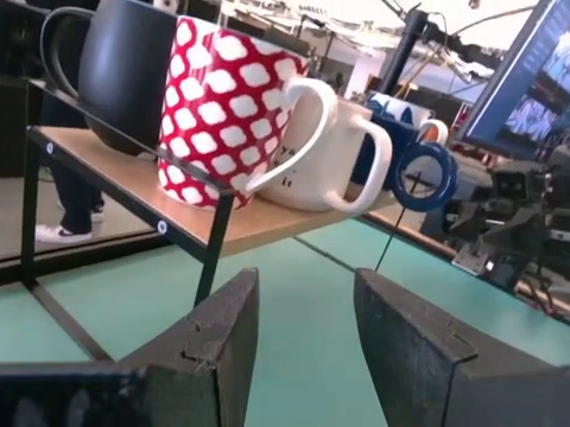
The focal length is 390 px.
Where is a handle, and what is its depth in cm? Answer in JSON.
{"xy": [355, 206], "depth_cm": 27.9}
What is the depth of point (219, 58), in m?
0.204
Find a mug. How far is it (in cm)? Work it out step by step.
Pixel: (236, 83)
Edges: (184, 159), (275, 46)
Span in pixels = sqrt((275 - 184)**2 + (159 - 46)**2) = 145 px
Actual span ~ 8.1 cm
Distance = focal length * actual span / span in pixels = 390 * 8.1 / 145 = 21.8 cm
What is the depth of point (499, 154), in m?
1.102
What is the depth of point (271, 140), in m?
0.237
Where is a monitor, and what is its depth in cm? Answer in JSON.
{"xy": [567, 55], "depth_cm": 100.7}
